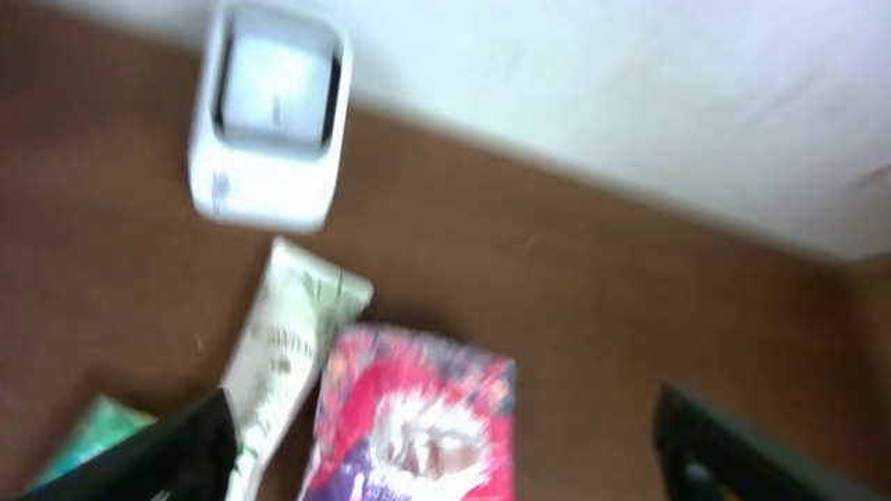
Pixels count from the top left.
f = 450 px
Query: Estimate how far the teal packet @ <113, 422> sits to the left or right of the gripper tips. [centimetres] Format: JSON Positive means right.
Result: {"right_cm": -17.4}
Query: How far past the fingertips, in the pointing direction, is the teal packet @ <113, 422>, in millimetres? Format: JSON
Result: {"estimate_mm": 99}
